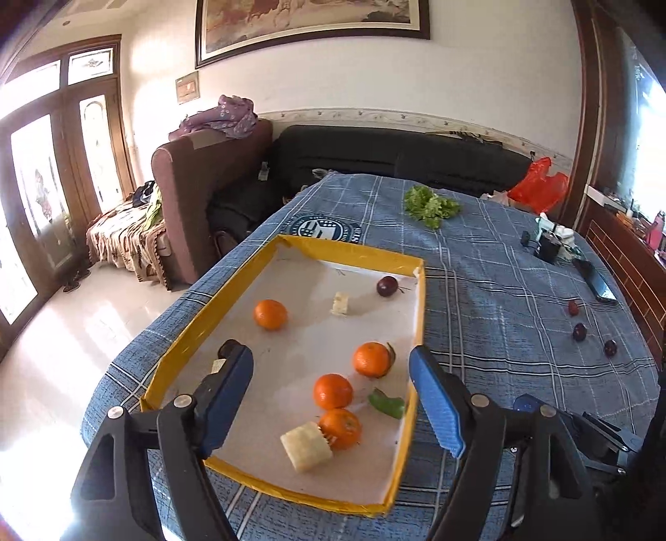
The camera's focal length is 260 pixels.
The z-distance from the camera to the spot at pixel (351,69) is 1307mm.
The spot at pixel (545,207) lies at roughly 943mm from the camera.
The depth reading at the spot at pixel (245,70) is 1433mm.
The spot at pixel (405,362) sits 256mm from the camera.
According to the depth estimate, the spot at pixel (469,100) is 1204mm from the camera.
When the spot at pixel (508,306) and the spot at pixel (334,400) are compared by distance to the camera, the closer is the spot at pixel (334,400).
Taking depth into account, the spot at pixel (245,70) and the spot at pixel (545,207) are 2262mm apart.
